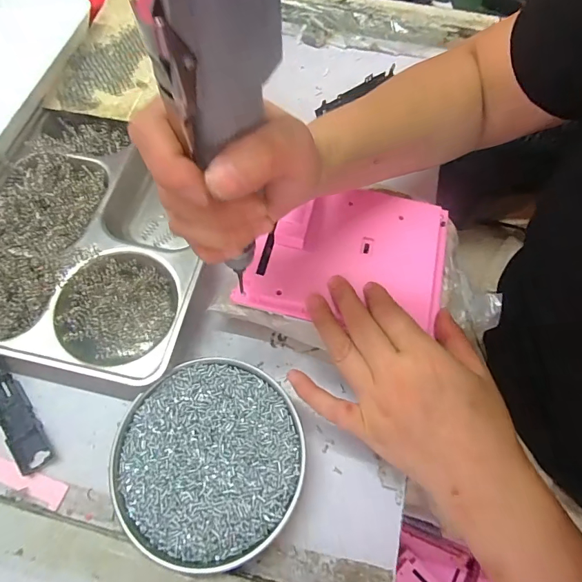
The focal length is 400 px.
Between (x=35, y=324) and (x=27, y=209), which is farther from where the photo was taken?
(x=27, y=209)

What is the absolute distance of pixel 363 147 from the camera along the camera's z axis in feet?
0.846

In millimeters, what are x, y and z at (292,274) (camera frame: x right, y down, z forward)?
(1, -14, 315)

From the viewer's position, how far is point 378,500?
309mm

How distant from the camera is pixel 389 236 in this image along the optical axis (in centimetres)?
33.7

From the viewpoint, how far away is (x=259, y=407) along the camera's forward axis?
12.24 inches

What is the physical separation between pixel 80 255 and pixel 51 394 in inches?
4.54

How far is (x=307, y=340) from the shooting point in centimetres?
32.4

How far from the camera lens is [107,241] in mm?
347

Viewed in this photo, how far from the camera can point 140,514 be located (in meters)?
0.279

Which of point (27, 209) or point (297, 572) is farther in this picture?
point (27, 209)

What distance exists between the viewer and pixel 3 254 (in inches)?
13.05

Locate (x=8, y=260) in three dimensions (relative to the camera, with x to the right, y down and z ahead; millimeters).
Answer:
(-237, -26, 329)

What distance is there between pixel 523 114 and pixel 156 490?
1.308ft

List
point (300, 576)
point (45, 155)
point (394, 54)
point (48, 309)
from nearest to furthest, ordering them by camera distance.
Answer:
1. point (300, 576)
2. point (48, 309)
3. point (45, 155)
4. point (394, 54)

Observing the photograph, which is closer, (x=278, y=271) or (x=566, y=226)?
(x=278, y=271)

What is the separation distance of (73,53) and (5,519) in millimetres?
442

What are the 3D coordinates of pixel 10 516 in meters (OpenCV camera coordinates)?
(-0.197, 0.157, 0.284)

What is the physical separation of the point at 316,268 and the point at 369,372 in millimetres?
96

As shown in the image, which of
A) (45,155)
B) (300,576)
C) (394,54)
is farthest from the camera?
(394,54)

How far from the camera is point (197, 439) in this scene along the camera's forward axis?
299 mm

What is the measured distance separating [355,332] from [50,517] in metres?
0.251

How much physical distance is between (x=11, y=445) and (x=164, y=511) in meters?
0.131
